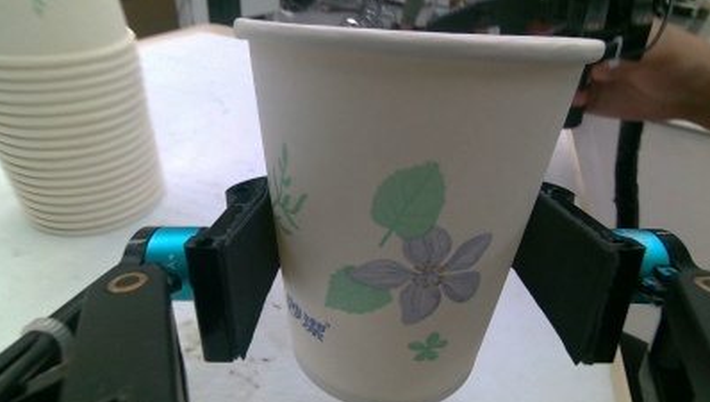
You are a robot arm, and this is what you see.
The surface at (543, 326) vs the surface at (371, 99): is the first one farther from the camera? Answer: Yes
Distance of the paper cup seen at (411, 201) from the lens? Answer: Roughly 6.8 cm
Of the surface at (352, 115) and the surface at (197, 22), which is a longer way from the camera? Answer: The surface at (197, 22)
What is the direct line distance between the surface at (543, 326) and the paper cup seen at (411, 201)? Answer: Roughly 16.4 cm
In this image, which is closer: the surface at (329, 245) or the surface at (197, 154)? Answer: The surface at (329, 245)
